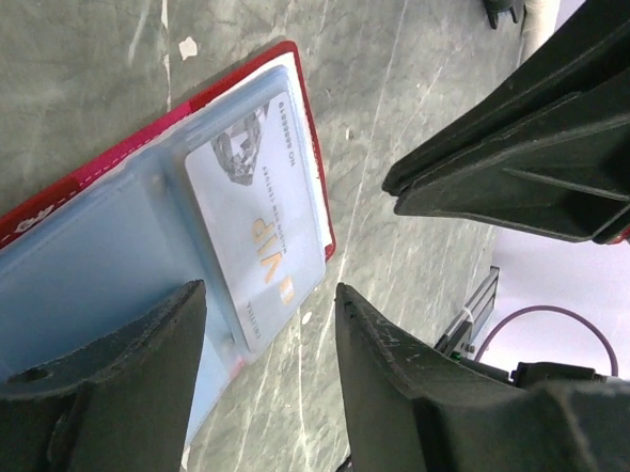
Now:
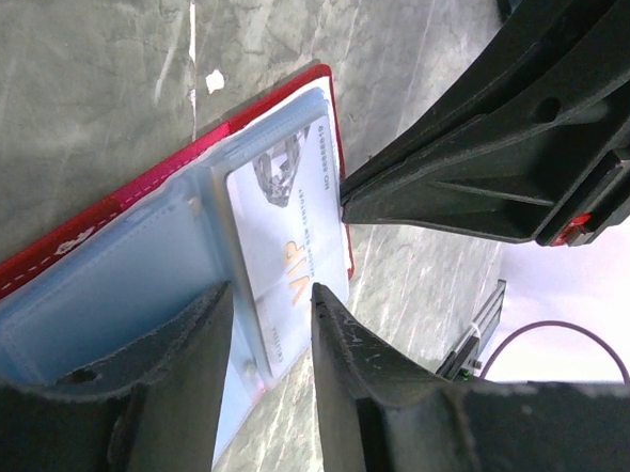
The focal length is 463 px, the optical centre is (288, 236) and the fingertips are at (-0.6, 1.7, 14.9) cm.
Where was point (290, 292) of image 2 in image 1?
[263, 269]
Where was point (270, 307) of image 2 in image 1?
[242, 285]
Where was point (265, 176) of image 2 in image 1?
[225, 156]
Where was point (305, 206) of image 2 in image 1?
[272, 183]
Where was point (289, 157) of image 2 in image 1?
[250, 135]
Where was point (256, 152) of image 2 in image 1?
[216, 131]
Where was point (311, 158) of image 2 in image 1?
[273, 135]
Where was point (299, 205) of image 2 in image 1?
[265, 182]
